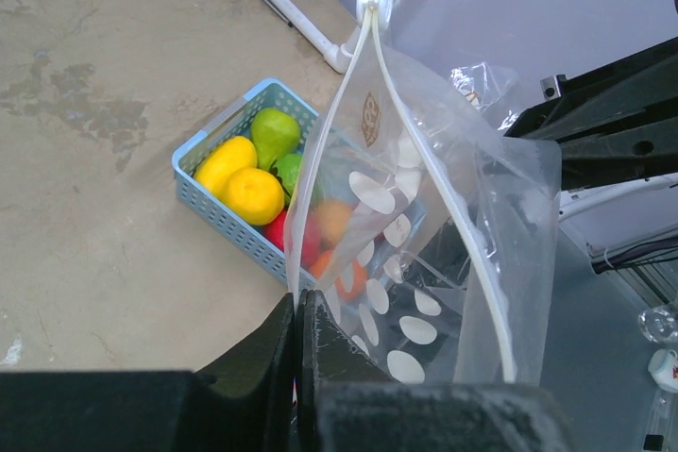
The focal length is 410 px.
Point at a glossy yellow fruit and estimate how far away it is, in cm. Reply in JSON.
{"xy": [251, 196], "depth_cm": 48.1}
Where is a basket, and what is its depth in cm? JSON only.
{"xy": [268, 95], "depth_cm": 58.0}
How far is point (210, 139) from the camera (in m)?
0.508
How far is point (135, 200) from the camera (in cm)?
51.3
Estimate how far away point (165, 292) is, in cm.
48.6
